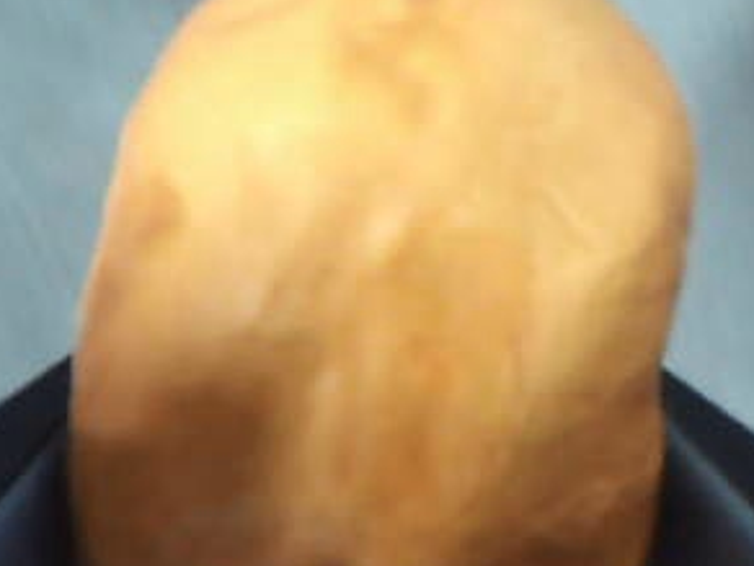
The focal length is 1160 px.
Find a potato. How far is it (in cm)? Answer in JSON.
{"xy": [383, 352], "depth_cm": 8.4}
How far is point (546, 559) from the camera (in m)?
0.091
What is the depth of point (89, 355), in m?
0.097
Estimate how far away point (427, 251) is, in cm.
8.5
